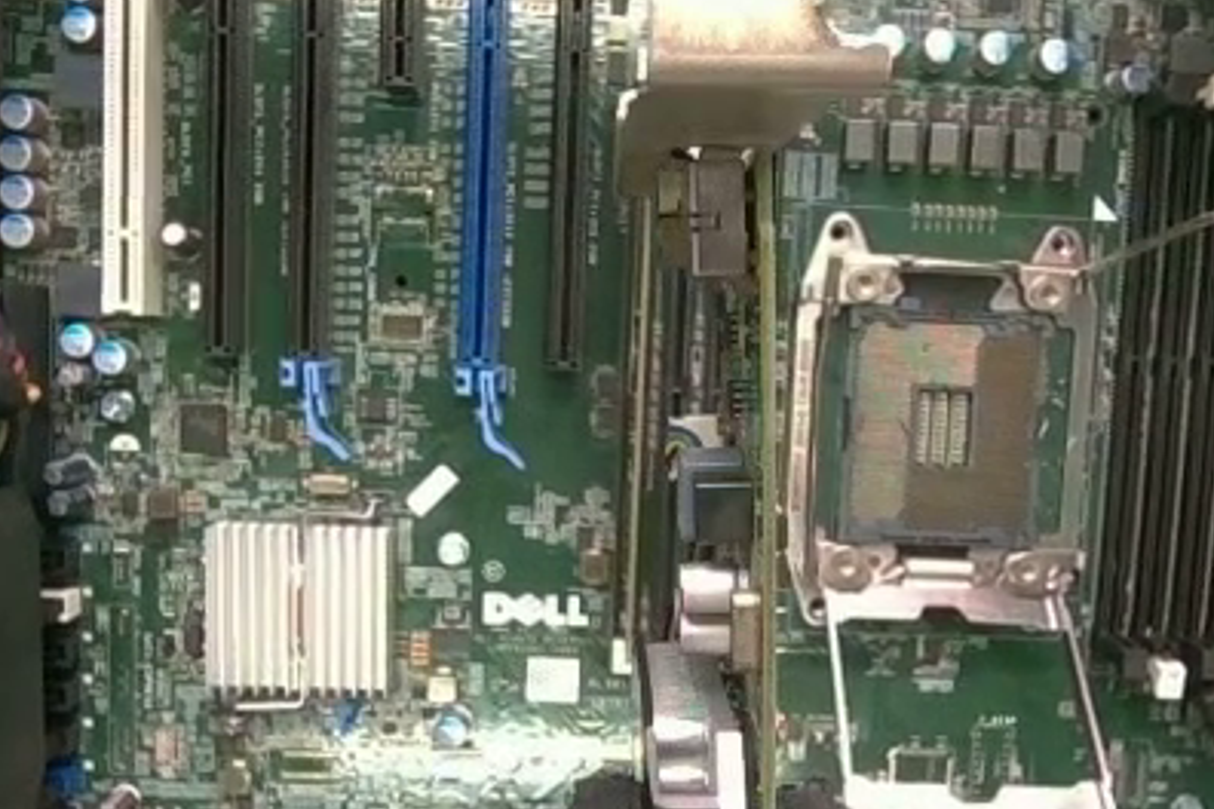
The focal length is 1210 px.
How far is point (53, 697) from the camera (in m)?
0.294
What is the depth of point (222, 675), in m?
0.293
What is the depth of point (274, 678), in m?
0.295
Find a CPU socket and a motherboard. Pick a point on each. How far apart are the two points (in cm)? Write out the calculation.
CPU socket: pixel (942, 378), depth ≈ 30.3 cm
Motherboard: pixel (439, 424), depth ≈ 29.8 cm
Gap across the image ≈ 12.6 cm
Depth gap = 30.3 - 29.8 = 0.5 cm
Distance = √(gap across the image² + depth gap²) = √(12.6² + 0.5²) = 12.6 cm
